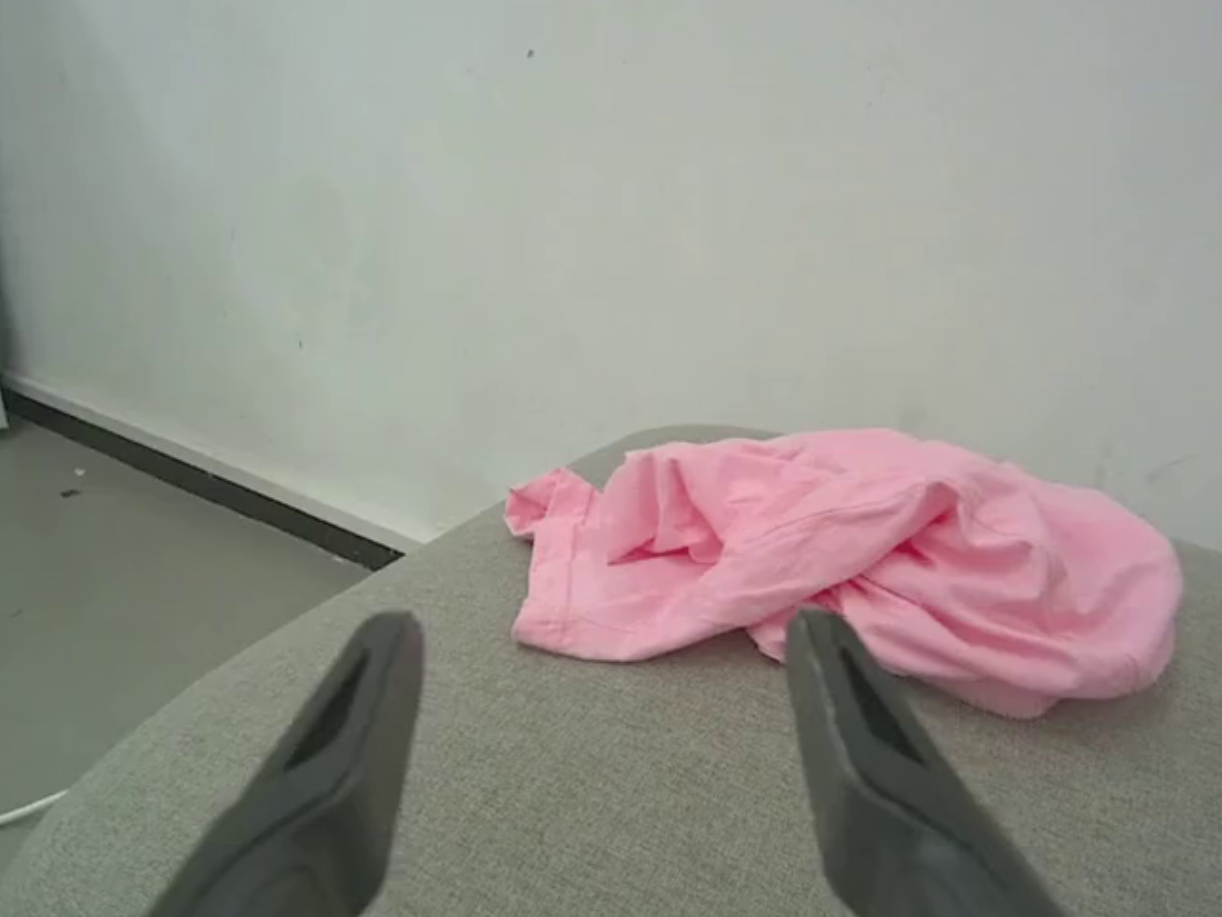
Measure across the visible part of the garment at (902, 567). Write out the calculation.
Physical size ≈ 30.1 cm
Endpoints: (507, 513), (1181, 605)
Size in the image = √((1181 − 507)² + (605 − 513)²) = 680 px
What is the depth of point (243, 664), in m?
0.401
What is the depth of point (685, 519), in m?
0.395
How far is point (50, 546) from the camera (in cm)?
115.9
